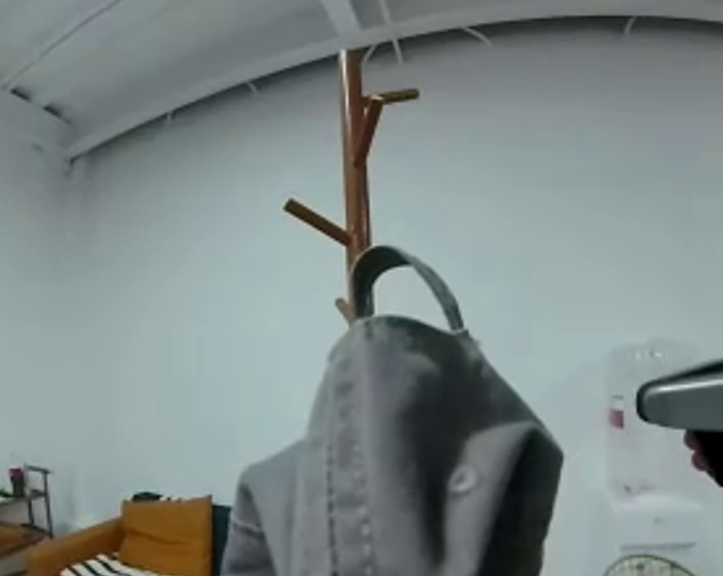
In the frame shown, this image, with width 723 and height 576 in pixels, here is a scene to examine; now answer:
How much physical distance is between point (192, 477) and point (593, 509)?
170.3 centimetres

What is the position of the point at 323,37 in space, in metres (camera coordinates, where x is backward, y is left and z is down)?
(-1.698, 0.149, -1.128)

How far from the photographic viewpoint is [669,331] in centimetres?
123.6

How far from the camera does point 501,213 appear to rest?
1.51 m

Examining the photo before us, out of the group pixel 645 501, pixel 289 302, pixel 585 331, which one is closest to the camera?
pixel 645 501

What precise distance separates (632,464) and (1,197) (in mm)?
3152

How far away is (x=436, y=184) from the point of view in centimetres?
161.2

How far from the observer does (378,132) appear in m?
1.74

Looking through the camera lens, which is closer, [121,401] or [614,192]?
[614,192]

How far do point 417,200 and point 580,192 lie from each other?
62.4 cm

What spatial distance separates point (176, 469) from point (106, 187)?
5.755ft

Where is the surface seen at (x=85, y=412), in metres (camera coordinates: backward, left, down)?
(-1.863, 1.581, 0.652)

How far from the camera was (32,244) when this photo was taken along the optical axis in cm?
192.5

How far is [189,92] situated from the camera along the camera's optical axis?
1.90m

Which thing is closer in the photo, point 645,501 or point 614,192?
point 645,501

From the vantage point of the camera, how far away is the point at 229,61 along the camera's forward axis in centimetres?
182.7

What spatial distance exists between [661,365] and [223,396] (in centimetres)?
167.0

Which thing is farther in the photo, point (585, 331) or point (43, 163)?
point (43, 163)

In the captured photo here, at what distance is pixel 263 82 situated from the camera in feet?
6.55

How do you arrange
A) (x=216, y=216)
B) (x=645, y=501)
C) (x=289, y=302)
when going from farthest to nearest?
1. (x=216, y=216)
2. (x=289, y=302)
3. (x=645, y=501)

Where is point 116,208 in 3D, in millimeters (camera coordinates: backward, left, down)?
(-2110, 1412, -523)

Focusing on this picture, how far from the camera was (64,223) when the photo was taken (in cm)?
215.2

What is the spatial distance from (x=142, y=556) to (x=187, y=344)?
101.0 centimetres
